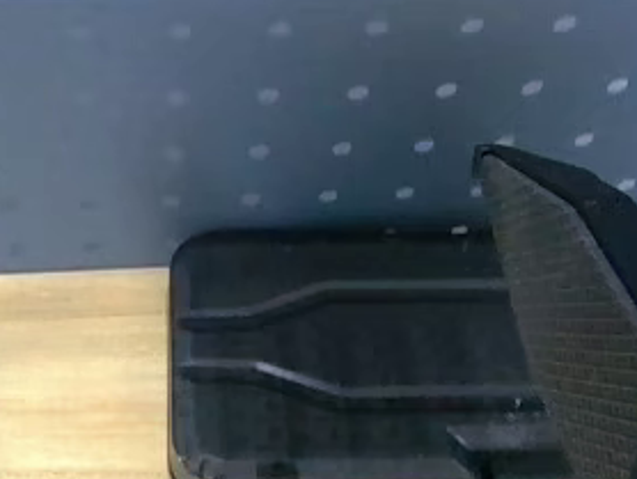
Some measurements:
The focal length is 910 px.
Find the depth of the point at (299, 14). about 27.0 cm
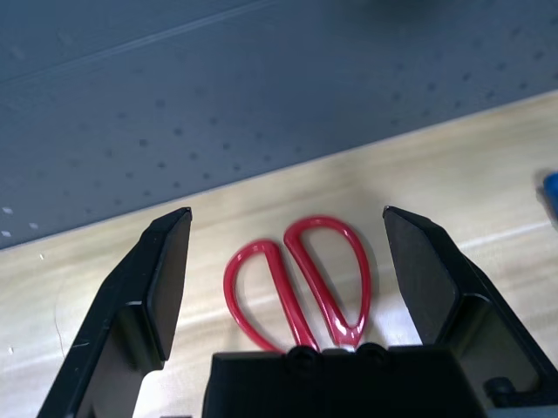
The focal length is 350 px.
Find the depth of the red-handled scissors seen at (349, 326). about 20.4 cm
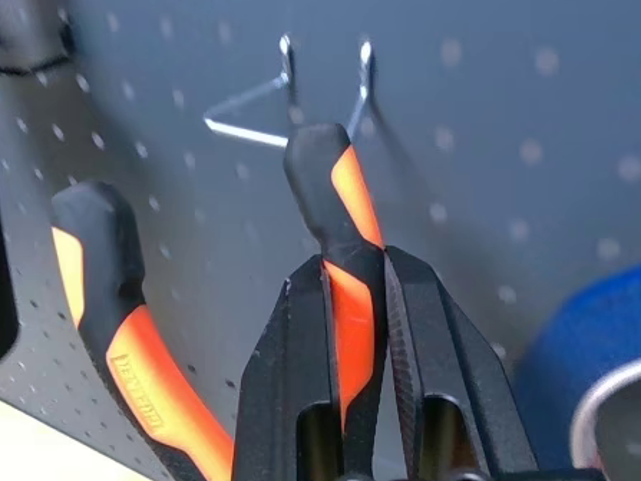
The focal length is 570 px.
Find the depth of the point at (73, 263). about 11.7 cm
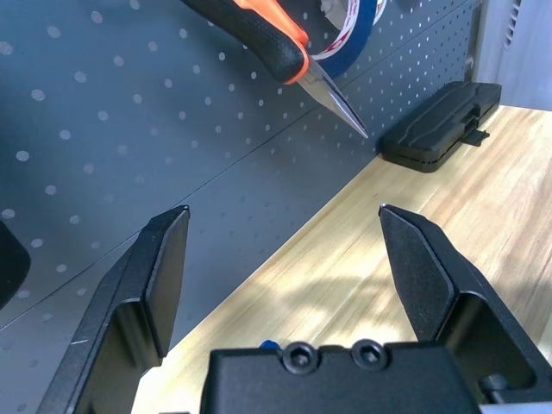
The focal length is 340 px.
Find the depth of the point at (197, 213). about 28.3 cm
